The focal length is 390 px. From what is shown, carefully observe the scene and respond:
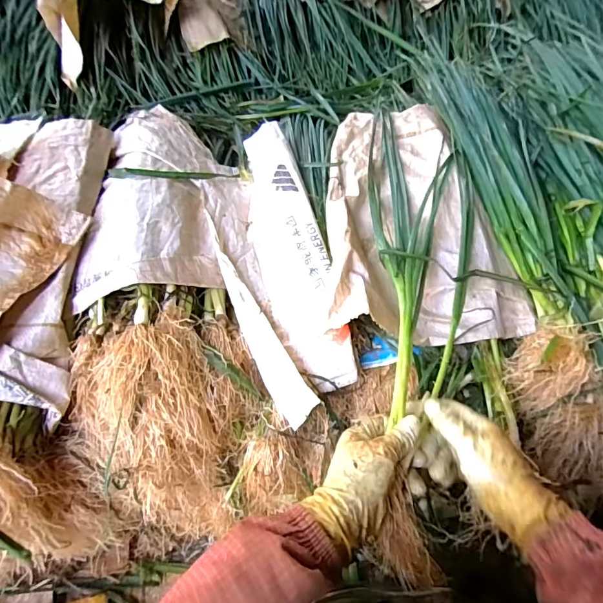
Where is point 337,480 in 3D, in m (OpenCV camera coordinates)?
(0.030, 0.151, 0.334)

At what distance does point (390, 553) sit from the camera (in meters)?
0.34

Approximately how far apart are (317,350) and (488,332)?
0.718 feet

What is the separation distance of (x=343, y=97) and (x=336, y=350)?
0.69m

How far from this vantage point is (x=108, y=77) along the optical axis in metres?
0.86

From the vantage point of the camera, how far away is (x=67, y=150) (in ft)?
2.07

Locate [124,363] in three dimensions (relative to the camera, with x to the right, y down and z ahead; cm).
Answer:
(-20.0, 7.1, 44.6)

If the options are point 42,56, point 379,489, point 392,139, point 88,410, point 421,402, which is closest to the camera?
point 379,489

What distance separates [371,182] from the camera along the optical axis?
608 millimetres

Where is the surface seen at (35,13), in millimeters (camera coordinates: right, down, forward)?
(-603, -653, 892)

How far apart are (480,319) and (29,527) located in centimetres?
57.1

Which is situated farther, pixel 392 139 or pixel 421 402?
pixel 392 139

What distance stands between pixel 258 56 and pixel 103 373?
827 millimetres

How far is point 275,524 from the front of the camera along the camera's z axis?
30.2 centimetres

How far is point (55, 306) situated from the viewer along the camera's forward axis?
49.2 centimetres

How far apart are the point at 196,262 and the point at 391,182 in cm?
33.0

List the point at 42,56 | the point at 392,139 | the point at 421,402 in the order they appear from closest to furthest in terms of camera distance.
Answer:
the point at 421,402
the point at 392,139
the point at 42,56

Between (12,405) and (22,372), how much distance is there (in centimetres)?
3.8

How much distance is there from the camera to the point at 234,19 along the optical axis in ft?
3.11

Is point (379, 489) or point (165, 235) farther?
point (165, 235)

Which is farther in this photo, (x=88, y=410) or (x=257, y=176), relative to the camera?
(x=257, y=176)

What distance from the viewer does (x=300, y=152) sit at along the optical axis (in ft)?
2.35

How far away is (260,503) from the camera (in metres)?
0.52
